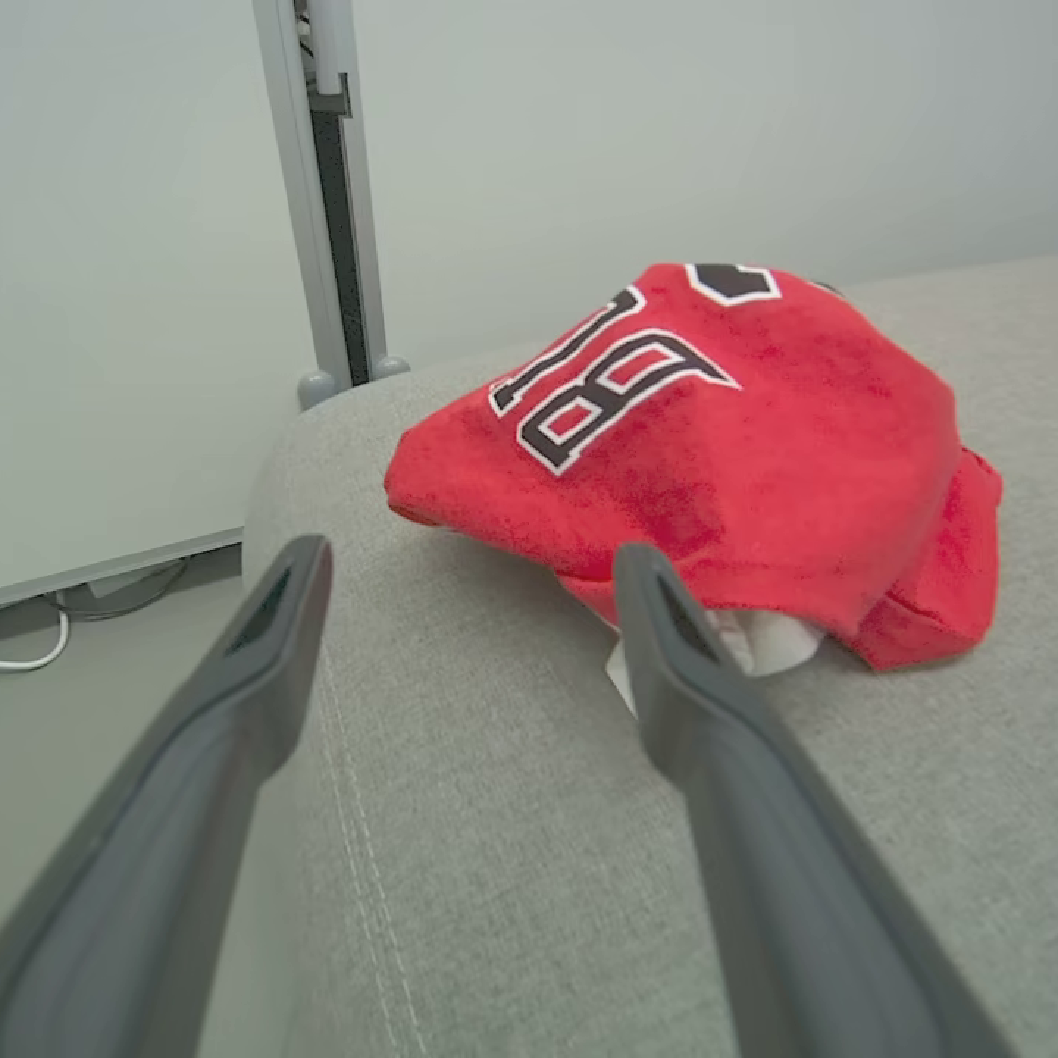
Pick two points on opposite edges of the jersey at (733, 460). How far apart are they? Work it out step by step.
Physical size ≈ 17.9 cm
Opposite edges: (500, 377), (998, 555)
Apparent size = √((998 - 500)² + (555 - 377)²) = 529 px
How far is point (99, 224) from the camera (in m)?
0.585
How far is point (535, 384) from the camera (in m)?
0.226
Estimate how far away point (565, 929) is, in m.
0.179
